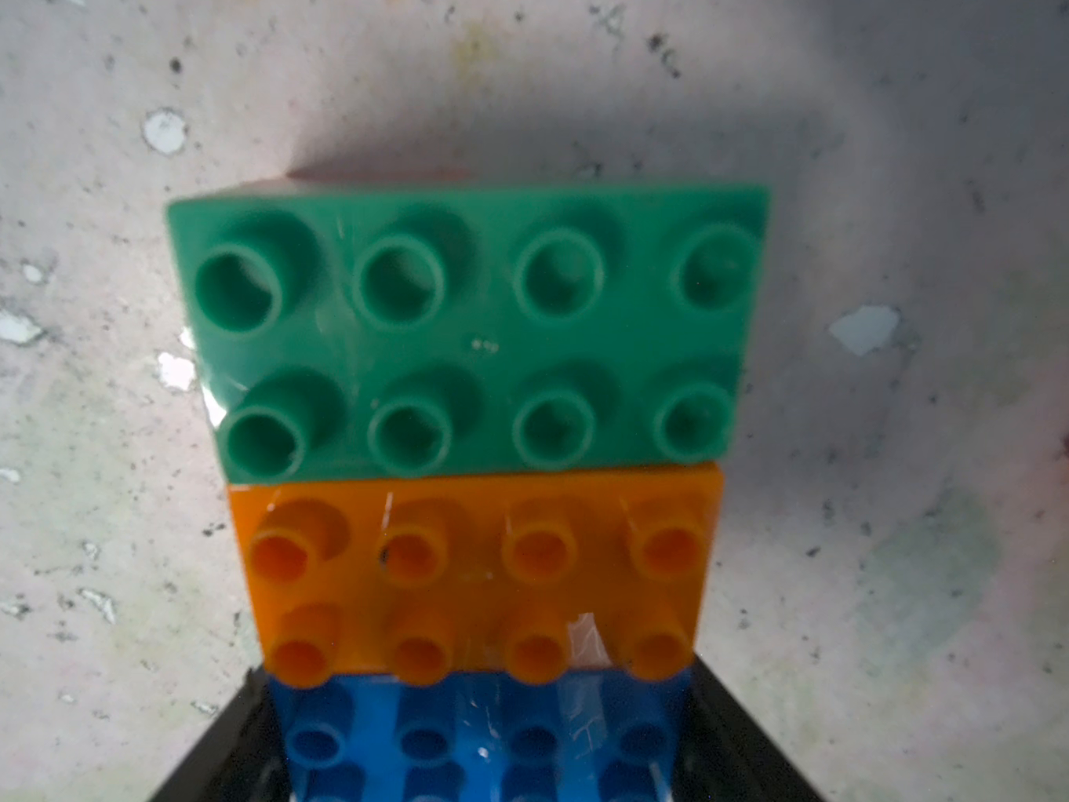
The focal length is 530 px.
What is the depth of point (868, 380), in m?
0.099
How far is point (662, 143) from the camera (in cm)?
8.5
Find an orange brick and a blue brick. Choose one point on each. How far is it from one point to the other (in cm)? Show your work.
Orange brick: pixel (474, 573), depth ≈ 7.2 cm
Blue brick: pixel (480, 744), depth ≈ 8.3 cm
Gap in the image plane ≈ 2.9 cm
Depth gap = 8.3 − 7.2 = 1.1 cm
Straight-line distance = √(gap in the image plane² + depth gap²) = √(2.9² + 1.1²) = 3.1 cm
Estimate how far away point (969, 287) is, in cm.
9.3
